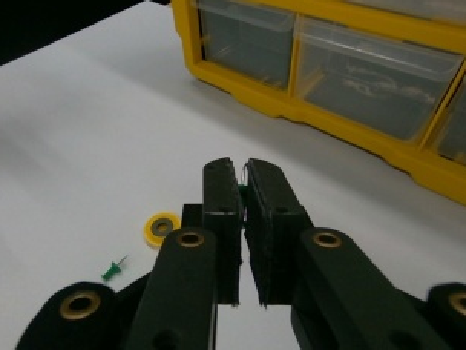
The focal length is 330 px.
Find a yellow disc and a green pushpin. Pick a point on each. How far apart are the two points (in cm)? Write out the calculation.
Yellow disc: at (163, 223), depth: about 25.8 cm
Green pushpin: at (112, 269), depth: about 23.7 cm
Difference in the image plane: about 4.4 cm
Depth difference = 25.8 - 23.7 = 2.1 cm
Straight-line distance = sqrt(difference in the image plane^2 + depth difference^2) = sqrt(4.4^2 + 2.1^2) = 4.9 cm
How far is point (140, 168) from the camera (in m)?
0.308
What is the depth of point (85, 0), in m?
1.234
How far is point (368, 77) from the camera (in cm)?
26.1
